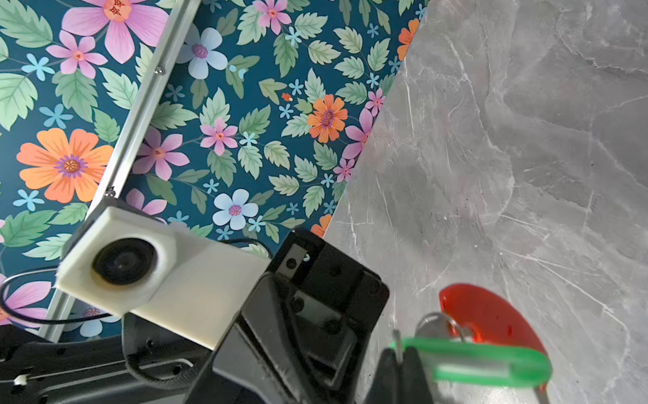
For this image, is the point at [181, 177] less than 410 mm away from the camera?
nope

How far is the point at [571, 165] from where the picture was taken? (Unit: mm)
326 mm

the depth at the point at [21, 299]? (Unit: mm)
696 mm

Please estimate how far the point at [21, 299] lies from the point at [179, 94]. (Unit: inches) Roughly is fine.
16 in

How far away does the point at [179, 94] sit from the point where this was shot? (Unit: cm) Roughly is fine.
65 cm

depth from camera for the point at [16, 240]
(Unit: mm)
662 mm

